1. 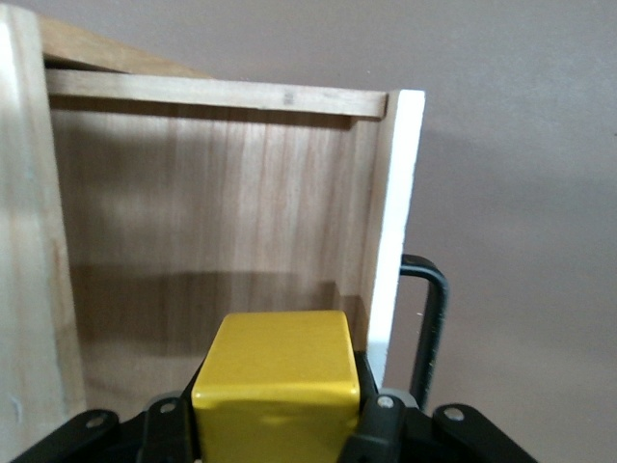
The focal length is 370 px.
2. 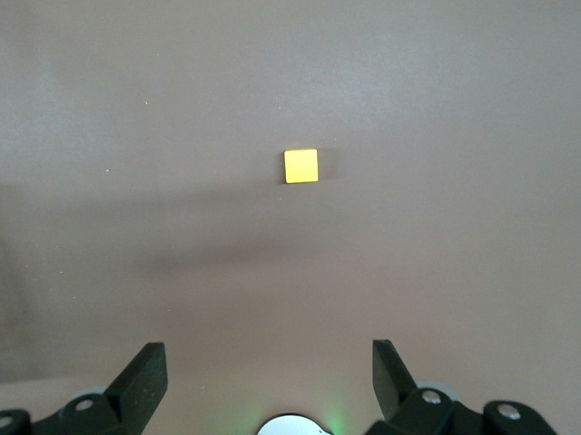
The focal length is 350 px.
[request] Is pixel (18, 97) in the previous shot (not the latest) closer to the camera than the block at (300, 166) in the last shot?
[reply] Yes
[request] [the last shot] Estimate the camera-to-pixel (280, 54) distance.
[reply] Approximately 54.7 cm
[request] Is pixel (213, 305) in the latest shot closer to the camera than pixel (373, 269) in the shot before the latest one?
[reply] No
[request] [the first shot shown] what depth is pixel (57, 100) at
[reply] Approximately 15.9 cm
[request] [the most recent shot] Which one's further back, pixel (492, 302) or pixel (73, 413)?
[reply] Pixel (492, 302)
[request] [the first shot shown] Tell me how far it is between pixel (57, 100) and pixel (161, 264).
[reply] Approximately 9.0 cm
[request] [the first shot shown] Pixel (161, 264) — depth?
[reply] Approximately 20.1 cm
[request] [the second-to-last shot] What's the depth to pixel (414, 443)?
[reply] Approximately 10.3 cm
